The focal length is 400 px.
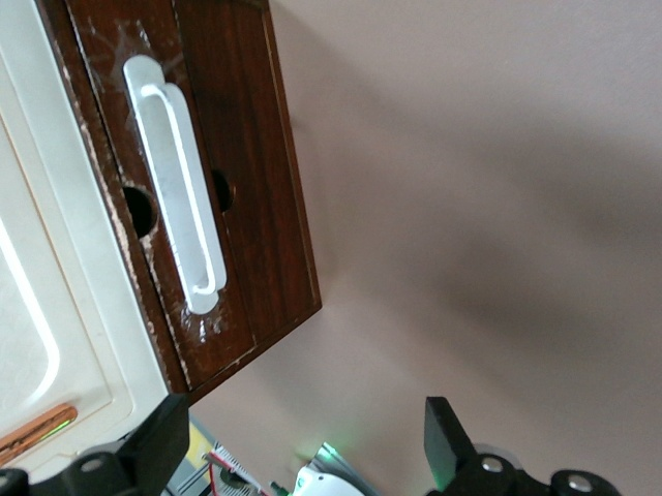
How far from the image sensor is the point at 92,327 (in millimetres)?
292

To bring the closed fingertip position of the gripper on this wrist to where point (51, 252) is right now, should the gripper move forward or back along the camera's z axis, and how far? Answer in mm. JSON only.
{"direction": "forward", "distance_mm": 101}

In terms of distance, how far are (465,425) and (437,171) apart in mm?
292

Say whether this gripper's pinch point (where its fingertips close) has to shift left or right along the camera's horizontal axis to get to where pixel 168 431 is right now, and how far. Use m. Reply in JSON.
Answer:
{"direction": "left", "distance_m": 0.041}

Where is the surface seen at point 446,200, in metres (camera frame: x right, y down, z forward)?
(0.103, -0.049, 0.369)

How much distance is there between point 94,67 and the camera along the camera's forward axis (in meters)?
0.275

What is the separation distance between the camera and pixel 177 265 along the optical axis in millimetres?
340

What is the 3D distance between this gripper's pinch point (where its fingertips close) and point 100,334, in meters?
0.210

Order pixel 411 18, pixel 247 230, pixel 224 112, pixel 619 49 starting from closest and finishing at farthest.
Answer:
pixel 619 49 → pixel 411 18 → pixel 224 112 → pixel 247 230

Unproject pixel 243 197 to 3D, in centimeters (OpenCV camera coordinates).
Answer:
(-8.8, -5.5, 39.3)

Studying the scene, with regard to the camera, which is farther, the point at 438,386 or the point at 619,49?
the point at 438,386

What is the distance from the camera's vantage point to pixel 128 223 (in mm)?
304

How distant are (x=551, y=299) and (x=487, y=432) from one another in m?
0.185

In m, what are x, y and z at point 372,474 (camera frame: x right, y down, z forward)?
(0.058, 0.328, 0.592)

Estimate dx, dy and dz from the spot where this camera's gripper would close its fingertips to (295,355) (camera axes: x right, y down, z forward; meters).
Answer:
(-0.045, 0.099, 0.430)

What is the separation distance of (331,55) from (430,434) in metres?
0.352

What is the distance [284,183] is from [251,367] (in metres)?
0.367

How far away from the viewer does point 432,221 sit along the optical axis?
0.385m

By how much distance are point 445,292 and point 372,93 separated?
20.6 cm

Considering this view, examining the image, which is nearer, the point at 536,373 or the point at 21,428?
the point at 21,428

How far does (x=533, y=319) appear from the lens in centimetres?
36.3

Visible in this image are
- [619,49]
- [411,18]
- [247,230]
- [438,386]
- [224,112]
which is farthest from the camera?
[438,386]

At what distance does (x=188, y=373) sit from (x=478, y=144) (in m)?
0.324

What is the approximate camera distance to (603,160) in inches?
11.36

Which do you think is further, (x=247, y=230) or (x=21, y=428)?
(x=247, y=230)

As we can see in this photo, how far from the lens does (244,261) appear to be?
40.2 centimetres

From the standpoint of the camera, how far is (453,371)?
43.6 cm
